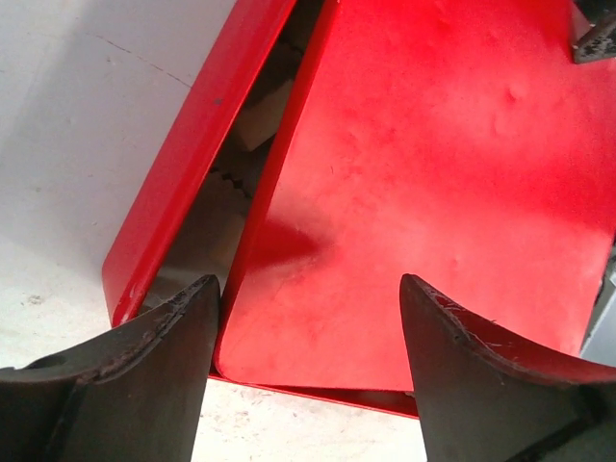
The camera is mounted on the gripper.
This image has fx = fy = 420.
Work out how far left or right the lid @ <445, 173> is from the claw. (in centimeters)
It comes to 5.7 cm to the right.
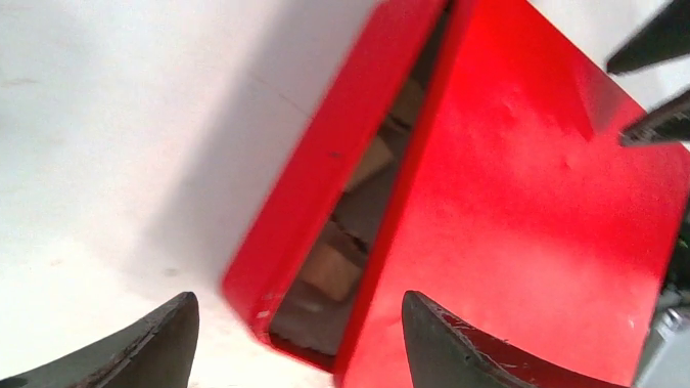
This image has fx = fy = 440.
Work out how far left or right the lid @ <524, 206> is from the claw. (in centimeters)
It comes to 11.7 cm to the right.
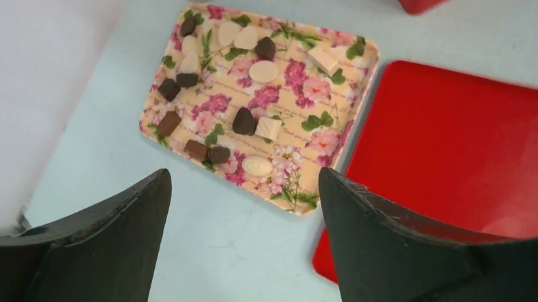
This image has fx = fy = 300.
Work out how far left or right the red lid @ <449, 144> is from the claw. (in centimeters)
It comes to 20.4 cm to the right.
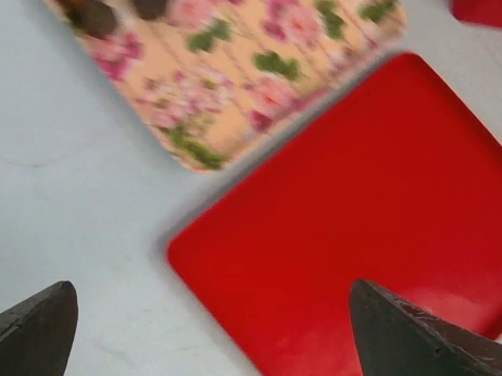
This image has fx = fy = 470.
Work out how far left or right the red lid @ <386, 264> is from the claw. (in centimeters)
It comes to 12.3 cm to the right.
